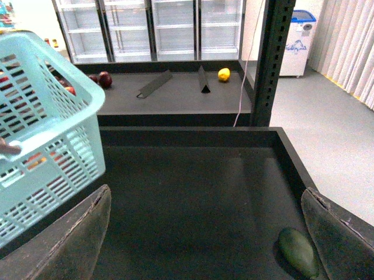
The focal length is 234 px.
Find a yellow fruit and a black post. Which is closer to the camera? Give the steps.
Yellow fruit: at (223, 74), depth ≈ 131.9 cm
Black post: at (272, 58), depth ≈ 67.5 cm
Depths: 67.5 < 131.9
Closer: black post
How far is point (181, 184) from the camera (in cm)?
67.4
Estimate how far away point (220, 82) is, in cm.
132.4
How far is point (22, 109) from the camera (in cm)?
45.7
